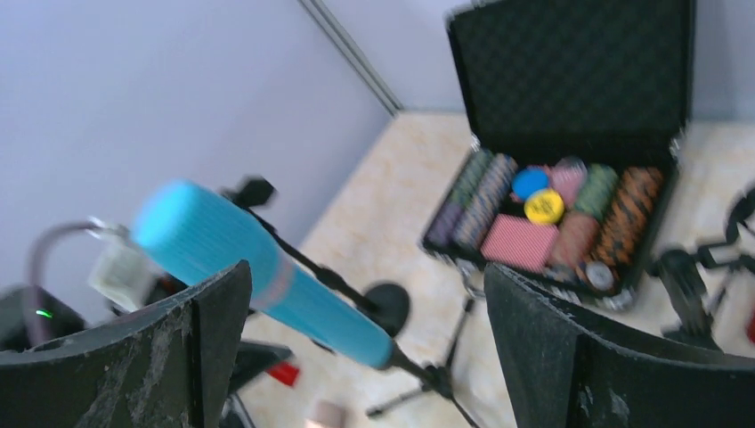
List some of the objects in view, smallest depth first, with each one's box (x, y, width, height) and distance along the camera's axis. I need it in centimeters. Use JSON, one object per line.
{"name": "brown patterned roll", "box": [586, 168, 77, 100], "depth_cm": 43.4}
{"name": "brown patterned roll", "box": [548, 211, 52, 57], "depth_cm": 45.2}
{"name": "black tripod", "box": [367, 296, 112, 132], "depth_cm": 45.5}
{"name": "green roll", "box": [573, 164, 46, 57], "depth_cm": 46.3}
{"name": "black hard case", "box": [420, 0, 275, 310], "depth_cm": 47.0}
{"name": "yellow round disc", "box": [524, 189, 40, 36], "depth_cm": 51.8}
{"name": "pink round object", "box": [550, 167, 37, 41], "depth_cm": 52.1}
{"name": "pink rectangular block", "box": [481, 215, 77, 57], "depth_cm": 52.5}
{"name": "blue round object", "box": [512, 169, 36, 32], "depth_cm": 55.7}
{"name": "green roll", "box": [449, 150, 44, 58], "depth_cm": 60.3}

